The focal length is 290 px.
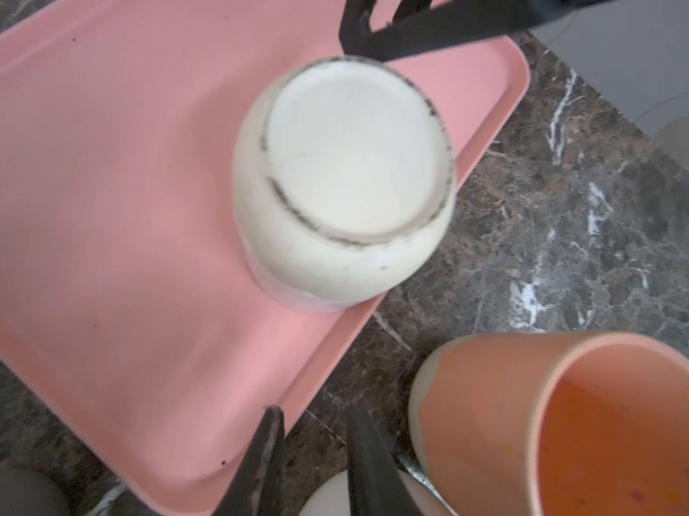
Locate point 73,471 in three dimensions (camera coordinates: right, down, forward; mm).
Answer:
(-134, 98, 130)

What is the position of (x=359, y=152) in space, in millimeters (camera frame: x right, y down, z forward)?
(5, -33, 98)

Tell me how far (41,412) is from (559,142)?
0.39 metres

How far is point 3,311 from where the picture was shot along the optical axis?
0.435ft

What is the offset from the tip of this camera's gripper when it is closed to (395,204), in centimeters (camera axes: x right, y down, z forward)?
(2.6, -6.7, 0.3)

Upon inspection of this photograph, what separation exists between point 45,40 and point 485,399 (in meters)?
0.31

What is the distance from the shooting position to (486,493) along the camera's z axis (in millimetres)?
105

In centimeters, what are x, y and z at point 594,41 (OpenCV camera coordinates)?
(25.7, -21.1, 32.8)

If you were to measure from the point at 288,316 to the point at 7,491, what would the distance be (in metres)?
0.14

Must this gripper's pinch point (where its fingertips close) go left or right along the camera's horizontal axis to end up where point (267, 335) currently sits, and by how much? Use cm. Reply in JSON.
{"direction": "left", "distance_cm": 3.5}

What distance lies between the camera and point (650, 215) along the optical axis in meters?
0.27

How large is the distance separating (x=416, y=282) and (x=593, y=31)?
0.34 m

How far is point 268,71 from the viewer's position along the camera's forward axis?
204 millimetres

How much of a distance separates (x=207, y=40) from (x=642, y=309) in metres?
0.37

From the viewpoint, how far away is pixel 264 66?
204mm

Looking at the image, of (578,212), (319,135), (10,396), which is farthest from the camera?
(578,212)

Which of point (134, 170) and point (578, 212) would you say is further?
point (578, 212)

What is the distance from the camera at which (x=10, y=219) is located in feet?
0.47

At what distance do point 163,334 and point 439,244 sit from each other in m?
0.18

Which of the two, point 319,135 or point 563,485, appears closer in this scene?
point 319,135

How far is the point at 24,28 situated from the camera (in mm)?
157

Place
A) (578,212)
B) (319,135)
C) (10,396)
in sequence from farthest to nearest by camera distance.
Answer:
(578,212) > (10,396) > (319,135)

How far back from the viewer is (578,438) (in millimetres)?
160

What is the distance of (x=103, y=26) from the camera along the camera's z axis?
181 mm

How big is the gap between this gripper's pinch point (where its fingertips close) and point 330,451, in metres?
0.09

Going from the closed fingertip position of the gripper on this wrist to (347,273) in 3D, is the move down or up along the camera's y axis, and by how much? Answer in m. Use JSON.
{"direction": "up", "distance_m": 0.046}
